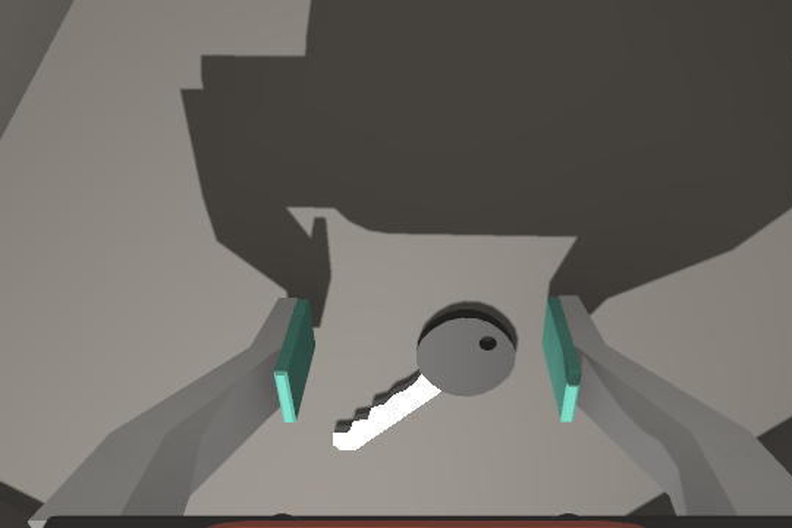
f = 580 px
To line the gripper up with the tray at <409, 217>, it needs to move 0.004 metres left.
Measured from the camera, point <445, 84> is 0.107 metres away.
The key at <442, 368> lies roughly 0.013 metres from the fingertips.
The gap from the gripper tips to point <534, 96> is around 0.053 metres.
